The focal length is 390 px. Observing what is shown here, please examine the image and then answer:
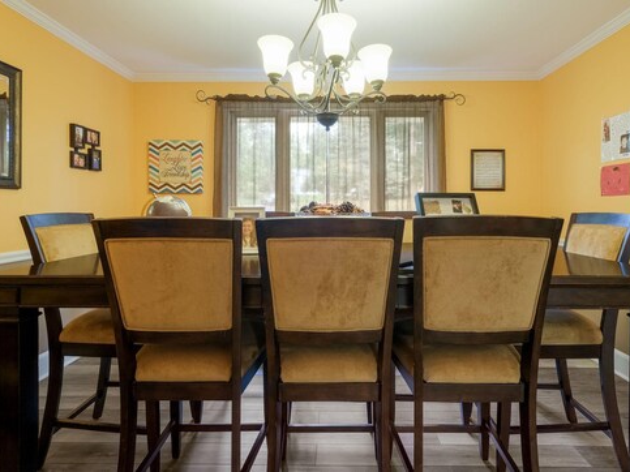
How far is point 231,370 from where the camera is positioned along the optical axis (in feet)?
4.15

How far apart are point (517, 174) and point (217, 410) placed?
337 cm

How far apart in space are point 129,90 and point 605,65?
404 centimetres

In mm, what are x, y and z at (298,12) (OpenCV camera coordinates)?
(-115, -1488, 2579)

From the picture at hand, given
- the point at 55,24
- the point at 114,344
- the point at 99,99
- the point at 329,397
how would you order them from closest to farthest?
the point at 329,397 → the point at 114,344 → the point at 55,24 → the point at 99,99

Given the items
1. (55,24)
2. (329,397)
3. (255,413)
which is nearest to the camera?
(329,397)

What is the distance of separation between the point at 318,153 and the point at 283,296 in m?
2.72

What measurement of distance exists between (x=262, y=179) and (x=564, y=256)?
2.63m

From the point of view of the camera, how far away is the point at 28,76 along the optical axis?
253cm

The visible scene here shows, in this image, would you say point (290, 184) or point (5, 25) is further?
point (290, 184)

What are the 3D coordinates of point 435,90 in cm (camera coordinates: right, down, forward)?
(115, -140, 375)

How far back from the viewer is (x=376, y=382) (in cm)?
129

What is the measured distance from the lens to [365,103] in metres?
3.69

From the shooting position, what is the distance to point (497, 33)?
9.53ft

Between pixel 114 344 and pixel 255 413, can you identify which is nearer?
pixel 114 344

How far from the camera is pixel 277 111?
3.71 meters

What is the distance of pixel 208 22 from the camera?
2.73 meters

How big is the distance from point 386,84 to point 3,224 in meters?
3.27

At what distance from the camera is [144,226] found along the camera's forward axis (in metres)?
1.13

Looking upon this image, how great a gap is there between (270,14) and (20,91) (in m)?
1.69

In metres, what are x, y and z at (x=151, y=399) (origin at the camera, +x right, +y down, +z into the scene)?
(-0.54, 0.54, 1.26)

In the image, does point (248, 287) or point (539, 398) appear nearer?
point (248, 287)

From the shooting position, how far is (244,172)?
12.4ft
